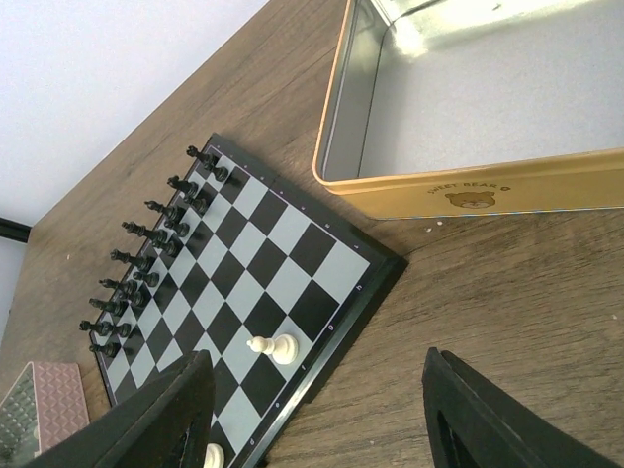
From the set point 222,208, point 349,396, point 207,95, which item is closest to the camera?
point 349,396

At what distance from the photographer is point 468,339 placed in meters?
0.21

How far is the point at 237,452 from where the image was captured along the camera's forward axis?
10.23 inches

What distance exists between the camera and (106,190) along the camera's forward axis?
0.61 metres

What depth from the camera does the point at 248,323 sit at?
294 mm

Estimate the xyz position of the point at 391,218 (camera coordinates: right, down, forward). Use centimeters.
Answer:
(5.4, -1.1, 26.3)

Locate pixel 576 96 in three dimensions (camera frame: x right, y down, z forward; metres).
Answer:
(0.150, -0.078, 0.217)

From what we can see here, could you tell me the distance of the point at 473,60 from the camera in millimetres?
268

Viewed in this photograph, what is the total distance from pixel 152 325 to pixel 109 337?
3.33 inches

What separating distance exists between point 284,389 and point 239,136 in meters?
0.28

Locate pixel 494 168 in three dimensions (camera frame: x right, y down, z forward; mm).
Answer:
(84, -30, 177)

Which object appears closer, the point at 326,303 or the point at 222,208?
the point at 326,303

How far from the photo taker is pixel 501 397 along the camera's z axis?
6.7 cm

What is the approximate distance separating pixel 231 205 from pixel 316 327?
0.518 ft

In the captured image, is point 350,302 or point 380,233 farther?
point 380,233

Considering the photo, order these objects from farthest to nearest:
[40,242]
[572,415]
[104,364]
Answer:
[40,242], [104,364], [572,415]

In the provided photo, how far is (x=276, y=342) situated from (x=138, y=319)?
0.20 metres

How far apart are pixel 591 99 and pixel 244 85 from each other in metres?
0.35

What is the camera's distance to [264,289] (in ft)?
0.97

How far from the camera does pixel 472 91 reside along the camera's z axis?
0.26m

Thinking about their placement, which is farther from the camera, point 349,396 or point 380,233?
point 380,233

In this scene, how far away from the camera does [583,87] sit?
21.6 cm

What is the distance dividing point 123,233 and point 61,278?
0.18 metres
